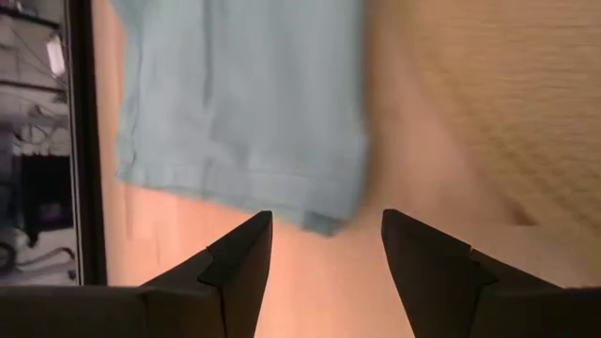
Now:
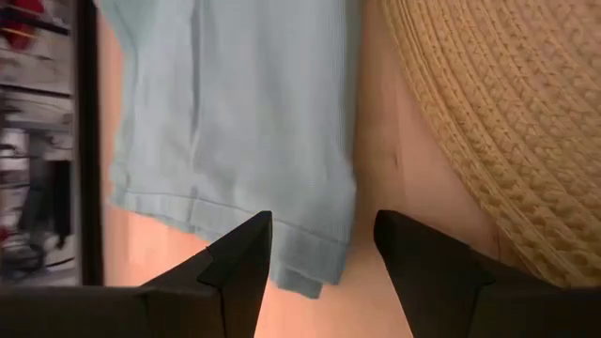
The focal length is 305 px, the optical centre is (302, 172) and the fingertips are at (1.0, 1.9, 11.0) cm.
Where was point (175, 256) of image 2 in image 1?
[184, 228]
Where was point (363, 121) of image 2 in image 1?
[373, 87]
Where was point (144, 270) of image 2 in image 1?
[150, 245]
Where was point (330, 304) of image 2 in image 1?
[342, 243]
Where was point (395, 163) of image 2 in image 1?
[400, 120]
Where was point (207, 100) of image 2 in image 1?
[219, 74]
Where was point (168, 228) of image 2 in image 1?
[177, 200]
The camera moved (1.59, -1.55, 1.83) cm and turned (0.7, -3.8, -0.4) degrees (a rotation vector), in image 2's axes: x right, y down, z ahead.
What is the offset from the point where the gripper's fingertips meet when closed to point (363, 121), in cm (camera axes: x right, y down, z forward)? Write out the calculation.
Same point in image 1: (373, 87)
Lens distortion: small
Corrected for the turn = (373, 87) rotated by (-0.7, 3.8, 0.4) degrees = (395, 90)
Disparity in x = 395 − 363 = 32 px
Pixels from centre = 395 − 302 = 93 px
Depth = (focal length × move right − pixels from centre × move ahead) ÷ disparity = (305 × 1.59 − 93 × 1.83) ÷ 32 = (484.95 − 170.19) ÷ 32 = 314.76 ÷ 32 = 9.8 cm
Right of the camera = (x − centre x) × depth ÷ focal length = (363 − 302) × 9.8 ÷ 305 = 2.0 cm
Down from the camera = (y − centre y) × depth ÷ focal length = (121 − 172) × 9.8 ÷ 305 = -1.6 cm
Offset = (right, down, depth) − fingertips = (2.0, -1.6, 9.8) − (1.0, 1.9, 11.0) = (1.0, -3.5, -1.2) cm
If I closed now, would that point be between the fingertips? no
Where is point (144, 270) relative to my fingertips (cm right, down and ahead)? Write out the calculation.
Same point in image 1: (150, 245)
Lens distortion: small
Corrected for the turn = (150, 245) rotated by (-0.7, 3.8, 0.4) degrees = (174, 246)
Disparity in x = 174 − 144 = 30 px
Pixels from centre = 174 − 302 = -128 px
Depth = (focal length × move right − pixels from centre × move ahead) ÷ disparity = (305 × 1.59 − (-128) × 1.83) ÷ 30 = (484.95 − (-234.24)) ÷ 30 = 719.19 ÷ 30 = 24.0 cm
Right of the camera ≈ -12.6 cm
Down from the camera ≈ 7.8 cm
Offset = (right, down, depth) − fingertips = (-12.6, 7.8, 24.0) − (1.0, 1.9, 11.0) = (-13.6, 5.9, 13.0) cm
If I closed now, would that point be between the fingertips? no
